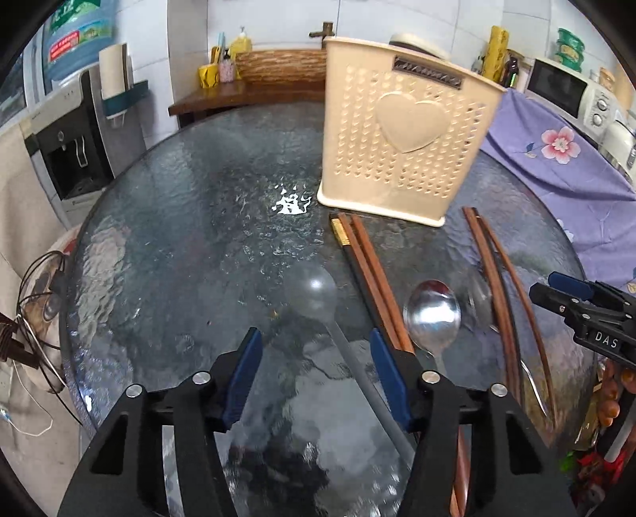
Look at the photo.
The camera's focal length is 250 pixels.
I want to know how far pixel column 389, row 378 is from the camera. Report lengths in inches.
=> 3.4
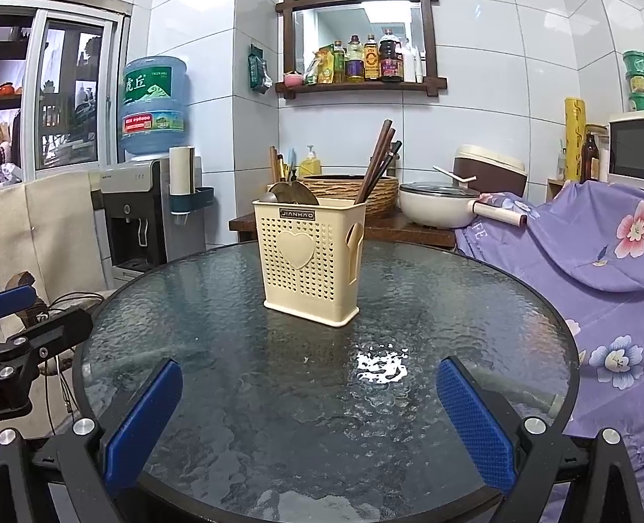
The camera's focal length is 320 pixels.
I want to know how far pixel column 518, row 147 is from the camera. Report lengths in inches.
=> 45.4
